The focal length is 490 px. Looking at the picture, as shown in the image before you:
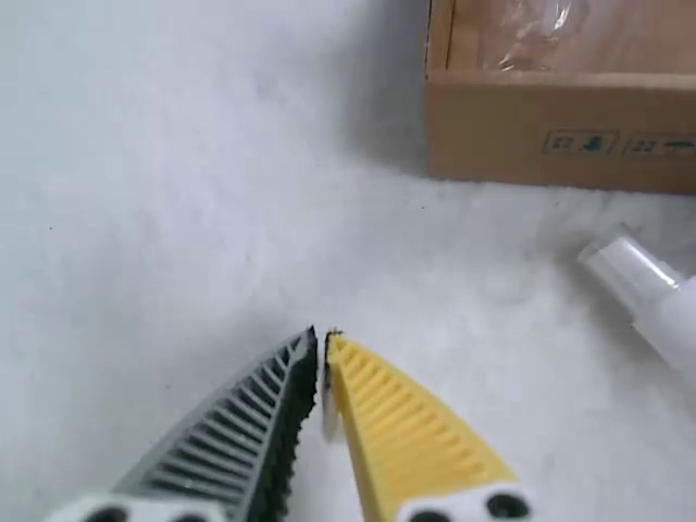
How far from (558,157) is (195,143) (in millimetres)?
139

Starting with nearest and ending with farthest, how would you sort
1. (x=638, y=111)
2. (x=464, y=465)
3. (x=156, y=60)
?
(x=464, y=465), (x=638, y=111), (x=156, y=60)

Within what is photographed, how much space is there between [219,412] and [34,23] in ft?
0.838

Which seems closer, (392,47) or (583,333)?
(583,333)

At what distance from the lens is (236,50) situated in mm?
216

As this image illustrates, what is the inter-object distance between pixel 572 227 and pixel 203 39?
17.5cm

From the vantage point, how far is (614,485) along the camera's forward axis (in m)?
0.135

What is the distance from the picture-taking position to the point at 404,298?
0.164m

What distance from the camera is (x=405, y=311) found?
16.3 cm

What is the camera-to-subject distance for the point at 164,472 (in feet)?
0.272

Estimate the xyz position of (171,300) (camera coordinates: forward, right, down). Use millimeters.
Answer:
(182, -66, 14)

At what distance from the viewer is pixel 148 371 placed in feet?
0.571

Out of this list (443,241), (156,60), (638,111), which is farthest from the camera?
(156,60)

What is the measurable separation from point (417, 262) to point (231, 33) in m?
0.138

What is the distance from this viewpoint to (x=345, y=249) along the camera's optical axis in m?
0.174

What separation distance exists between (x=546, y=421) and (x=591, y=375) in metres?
0.019

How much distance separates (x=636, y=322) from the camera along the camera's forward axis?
138mm

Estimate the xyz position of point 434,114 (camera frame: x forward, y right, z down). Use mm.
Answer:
(142, 25, -43)

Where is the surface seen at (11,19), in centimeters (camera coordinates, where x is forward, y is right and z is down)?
(25.6, -17.7, -12.9)

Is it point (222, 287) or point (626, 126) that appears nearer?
point (626, 126)

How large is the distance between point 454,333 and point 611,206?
0.218ft

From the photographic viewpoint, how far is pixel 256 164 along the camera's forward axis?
194mm
